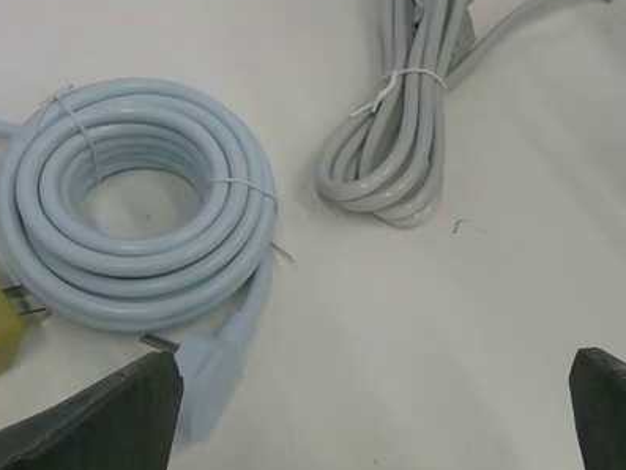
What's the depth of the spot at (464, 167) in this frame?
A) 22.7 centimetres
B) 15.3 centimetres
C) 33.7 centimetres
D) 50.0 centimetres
C) 33.7 centimetres
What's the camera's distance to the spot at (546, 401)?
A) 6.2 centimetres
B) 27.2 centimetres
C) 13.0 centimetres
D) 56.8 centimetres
B) 27.2 centimetres
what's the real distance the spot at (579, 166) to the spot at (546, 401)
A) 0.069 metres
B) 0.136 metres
B) 0.136 metres
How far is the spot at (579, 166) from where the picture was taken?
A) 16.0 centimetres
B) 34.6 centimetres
B) 34.6 centimetres
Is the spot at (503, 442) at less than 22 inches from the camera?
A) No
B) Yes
B) Yes
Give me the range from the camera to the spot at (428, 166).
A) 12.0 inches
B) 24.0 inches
A) 12.0 inches
